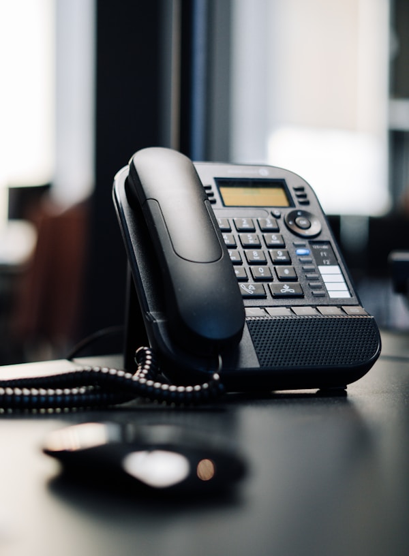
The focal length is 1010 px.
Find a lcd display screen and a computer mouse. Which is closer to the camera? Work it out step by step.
Lcd display screen: at (253, 193), depth ≈ 80.5 cm
Computer mouse: at (146, 457), depth ≈ 51.4 cm
Comparison: 51.4 < 80.5
Closer: computer mouse
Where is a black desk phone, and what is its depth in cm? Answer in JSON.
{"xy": [238, 276], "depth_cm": 73.8}
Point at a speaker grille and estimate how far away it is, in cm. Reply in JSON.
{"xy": [314, 341], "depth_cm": 71.2}
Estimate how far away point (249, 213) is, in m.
0.788
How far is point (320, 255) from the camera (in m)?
0.781
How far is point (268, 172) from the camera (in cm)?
83.0
